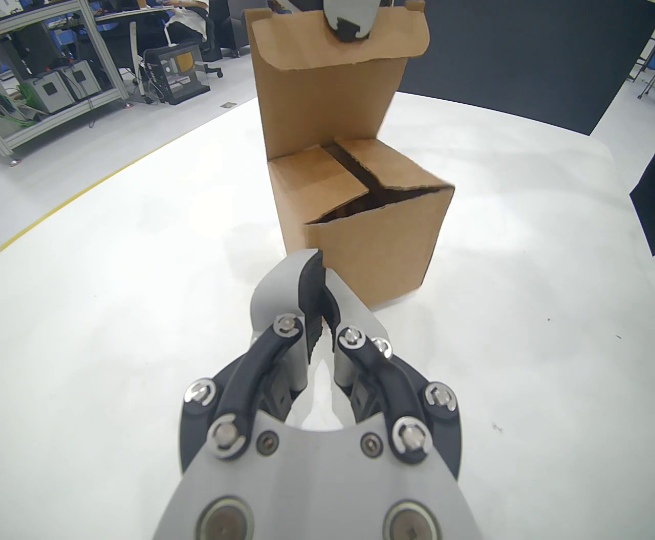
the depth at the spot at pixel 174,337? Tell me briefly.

Roughly 6.9 inches.

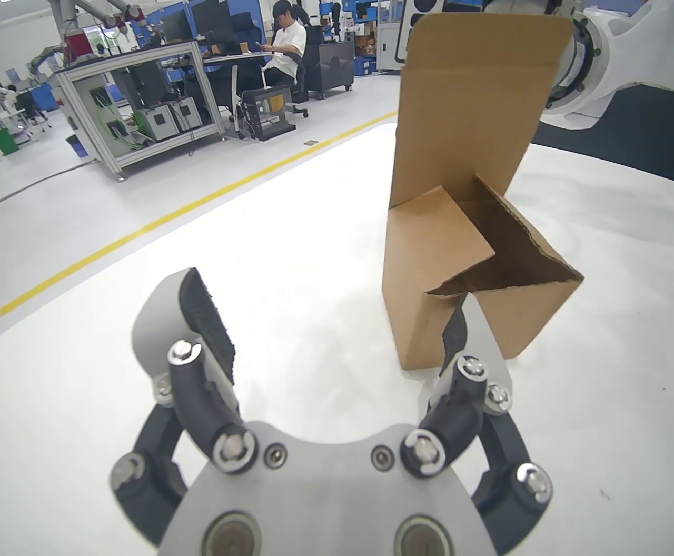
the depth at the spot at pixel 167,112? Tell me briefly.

Roughly 90.2 inches.

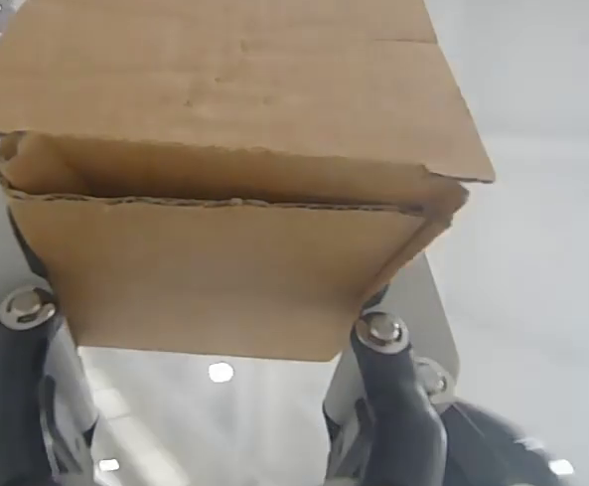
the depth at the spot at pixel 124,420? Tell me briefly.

Roughly 329.8 inches.

